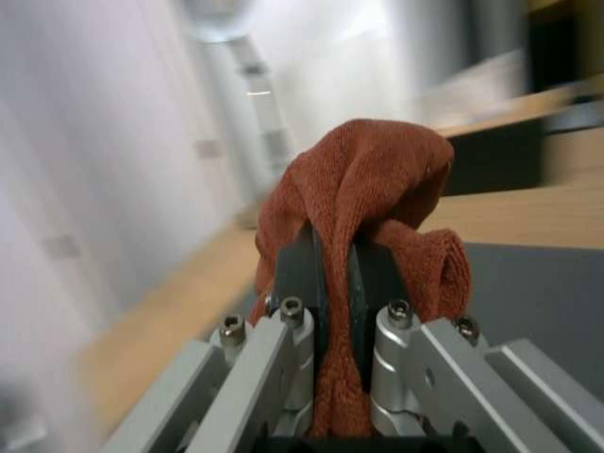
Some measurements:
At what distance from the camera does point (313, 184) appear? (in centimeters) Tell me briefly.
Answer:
The estimated depth of point (313, 184) from the camera is 13.0 centimeters.
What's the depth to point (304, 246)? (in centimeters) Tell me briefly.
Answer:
Point (304, 246) has a depth from the camera of 11.6 centimeters.
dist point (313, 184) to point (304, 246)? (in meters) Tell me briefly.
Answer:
Taking depth into account, point (313, 184) and point (304, 246) are 0.024 meters apart.
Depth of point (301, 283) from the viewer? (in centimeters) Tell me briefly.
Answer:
From the viewpoint of this photo, point (301, 283) is 10.2 centimeters away.
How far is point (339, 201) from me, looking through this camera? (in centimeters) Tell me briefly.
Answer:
The estimated depth of point (339, 201) from the camera is 12.5 centimeters.
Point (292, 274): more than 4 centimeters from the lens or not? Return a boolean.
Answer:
True
